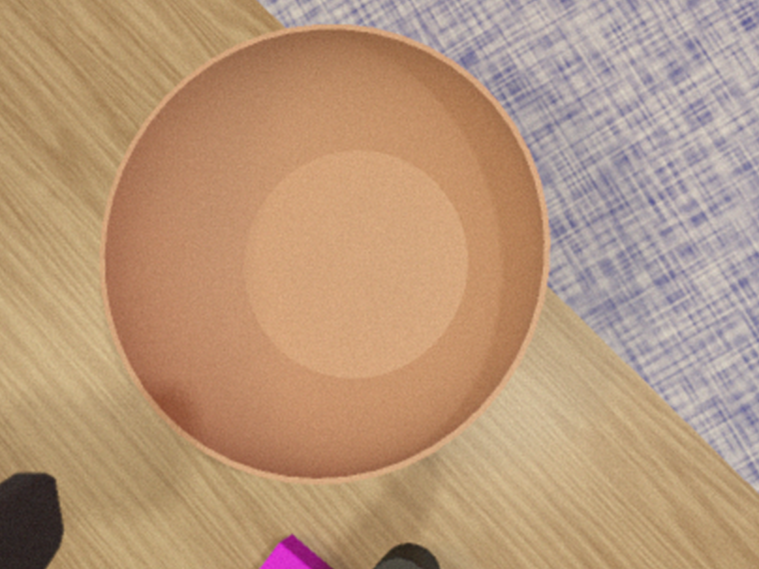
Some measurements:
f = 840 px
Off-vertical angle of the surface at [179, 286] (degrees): 38
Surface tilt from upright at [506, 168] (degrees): 28
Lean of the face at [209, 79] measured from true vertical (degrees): 7
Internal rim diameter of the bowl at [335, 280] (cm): 15.0
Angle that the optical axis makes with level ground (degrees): 77
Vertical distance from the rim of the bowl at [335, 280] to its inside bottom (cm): 5.1
